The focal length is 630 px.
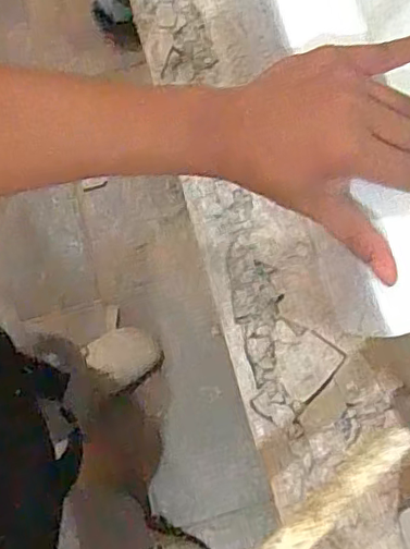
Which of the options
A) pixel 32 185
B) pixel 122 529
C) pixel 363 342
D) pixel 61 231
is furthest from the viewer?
pixel 61 231

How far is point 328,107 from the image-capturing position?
0.963 feet

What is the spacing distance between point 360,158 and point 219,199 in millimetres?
199

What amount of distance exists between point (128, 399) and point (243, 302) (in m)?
0.838

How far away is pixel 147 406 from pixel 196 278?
27.0 cm

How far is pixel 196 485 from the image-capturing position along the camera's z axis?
1.239 meters

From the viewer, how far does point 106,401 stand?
4.160 feet

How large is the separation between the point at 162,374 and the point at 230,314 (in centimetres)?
82.1

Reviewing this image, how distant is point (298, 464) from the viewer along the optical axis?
47.1 centimetres

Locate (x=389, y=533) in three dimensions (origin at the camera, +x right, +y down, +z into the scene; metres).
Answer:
(0.132, 0.183, 0.464)

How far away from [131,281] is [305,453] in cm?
88.3

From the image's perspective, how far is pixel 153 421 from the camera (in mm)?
1270

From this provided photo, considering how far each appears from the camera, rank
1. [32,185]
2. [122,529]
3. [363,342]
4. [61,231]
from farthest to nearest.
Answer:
[61,231] → [122,529] → [363,342] → [32,185]

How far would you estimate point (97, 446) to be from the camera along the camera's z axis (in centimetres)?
125.4

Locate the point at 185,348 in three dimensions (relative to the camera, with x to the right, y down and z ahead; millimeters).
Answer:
(-38, 143, 1287)

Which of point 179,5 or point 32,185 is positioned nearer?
point 32,185

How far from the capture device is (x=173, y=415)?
1.274 metres

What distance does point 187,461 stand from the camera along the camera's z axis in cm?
125.5

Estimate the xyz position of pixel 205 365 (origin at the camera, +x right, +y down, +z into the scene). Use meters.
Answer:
(0.002, 0.177, 1.283)

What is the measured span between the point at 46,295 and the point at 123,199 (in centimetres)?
25.1

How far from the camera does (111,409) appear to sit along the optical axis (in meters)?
1.268

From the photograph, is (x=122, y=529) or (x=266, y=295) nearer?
(x=266, y=295)

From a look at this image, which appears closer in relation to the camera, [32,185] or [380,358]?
[32,185]
